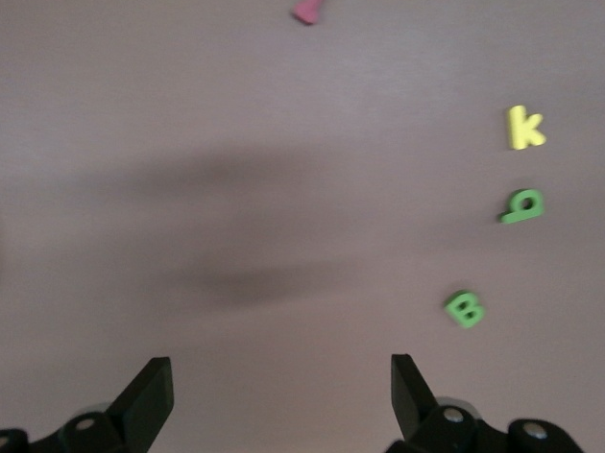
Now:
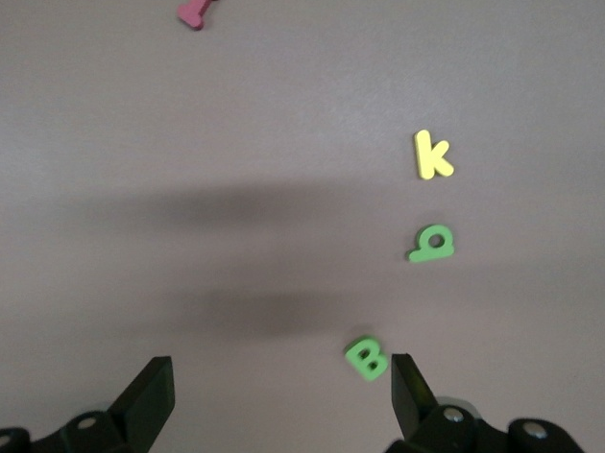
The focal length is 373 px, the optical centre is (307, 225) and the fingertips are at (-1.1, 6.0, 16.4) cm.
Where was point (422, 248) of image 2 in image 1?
[513, 210]
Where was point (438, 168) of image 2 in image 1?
[530, 138]
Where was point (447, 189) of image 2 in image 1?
[538, 157]
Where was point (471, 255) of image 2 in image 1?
[561, 215]
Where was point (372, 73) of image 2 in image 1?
[471, 55]
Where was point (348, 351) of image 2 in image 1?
[447, 305]
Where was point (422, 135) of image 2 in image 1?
[516, 110]
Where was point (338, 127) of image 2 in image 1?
[434, 106]
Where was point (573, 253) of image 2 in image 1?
out of view
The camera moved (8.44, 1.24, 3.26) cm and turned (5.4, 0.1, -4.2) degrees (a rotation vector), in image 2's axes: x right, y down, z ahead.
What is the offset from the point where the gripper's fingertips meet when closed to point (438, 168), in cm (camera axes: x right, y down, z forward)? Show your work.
In image 1: (530, 138)
Lens distortion: small
With the camera's turn undone = (530, 138) rotated by (-5.4, -0.1, 4.2) degrees = (530, 191)
Shift in x = 530 - 438 = 92 px
Pixels from centre = 530 - 307 = 223 px
Depth = (focal length * move right - pixels from centre * move ahead) / shift = (373 * 8.44 - 223 * 3.26) / 92 = (3148.12 - 726.98) / 92 = 2421.14 / 92 = 26.3 cm
Right of the camera = (x - centre x) * depth / focal length = (438 - 307) * 26.3 / 373 = 9.2 cm
Down from the camera = (y - centre y) * depth / focal length = (168 - 225) * 26.3 / 373 = -4.0 cm
From the fingertips = (right, down, depth) - fingertips = (9.2, -4.0, 26.3) - (-1.1, 6.0, 16.4) = (10.3, -10.0, 9.9) cm
Is that point where the fingertips would close? no
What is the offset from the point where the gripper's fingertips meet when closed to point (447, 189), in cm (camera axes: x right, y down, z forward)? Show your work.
In image 1: (538, 157)
Lens distortion: small
With the camera's turn undone = (538, 157) rotated by (-5.4, -0.1, 4.2) degrees = (538, 210)
Shift in x = 538 - 447 = 91 px
Pixels from centre = 538 - 307 = 231 px
Depth = (focal length * move right - pixels from centre * move ahead) / shift = (373 * 8.44 - 231 * 3.26) / 91 = (3148.12 - 753.06) / 91 = 2395.06 / 91 = 26.3 cm
Right of the camera = (x - centre x) * depth / focal length = (447 - 307) * 26.3 / 373 = 9.9 cm
Down from the camera = (y - centre y) * depth / focal length = (189 - 225) * 26.3 / 373 = -2.5 cm
From the fingertips = (right, down, depth) - fingertips = (9.9, -2.5, 26.3) - (-1.1, 6.0, 16.4) = (11.0, -8.5, 9.9) cm
Is that point where the fingertips would close? no
